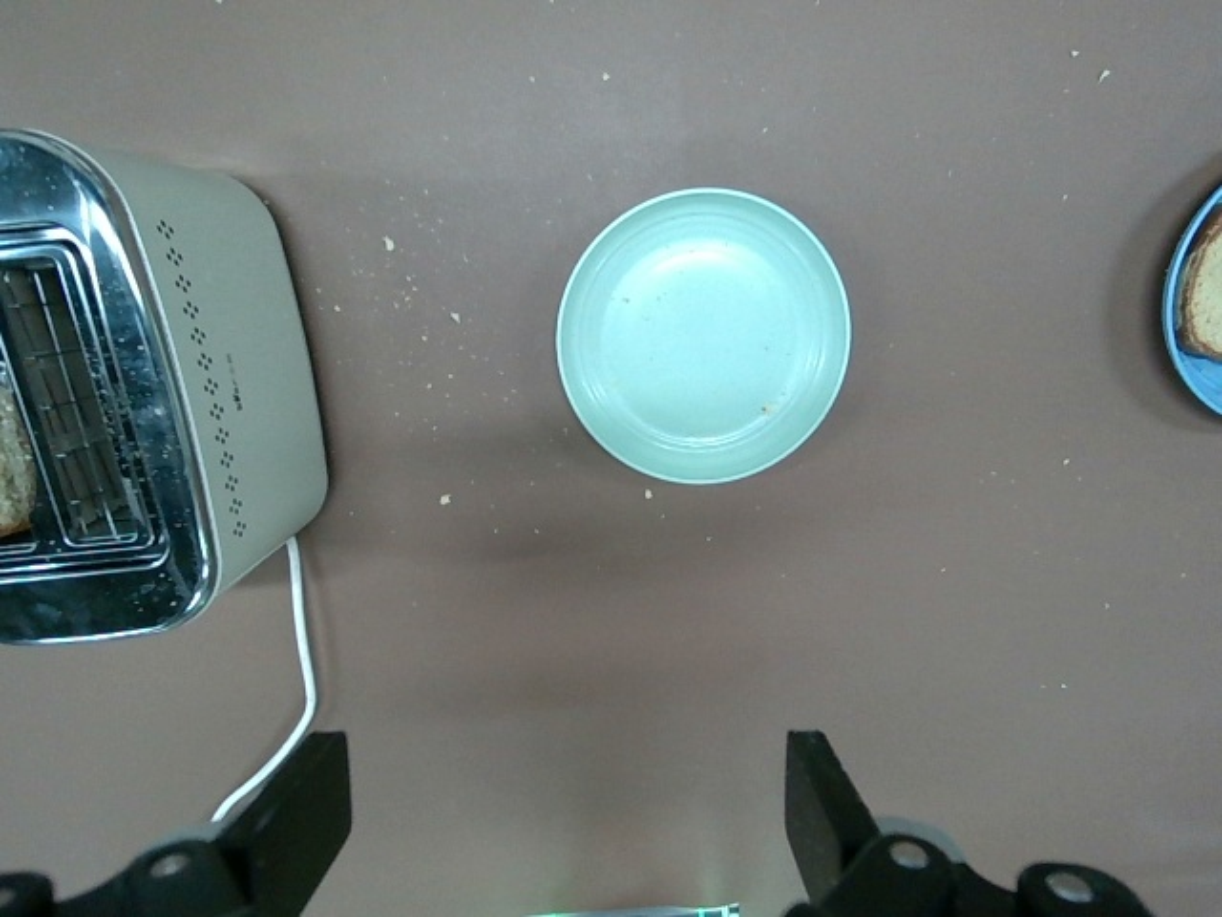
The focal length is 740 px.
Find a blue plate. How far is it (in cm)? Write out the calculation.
Pixel: (701, 329)
Opposite edges: (704, 190), (704, 482)
Size in the image = 482 - 190 = 292 px
True size ≈ 19.8 cm
Depth = focal length * true size / size in the image = 740 * 19.8 / 292 = 50.2 cm
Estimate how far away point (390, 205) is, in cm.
49.8
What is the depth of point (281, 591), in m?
0.57
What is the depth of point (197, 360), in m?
0.37
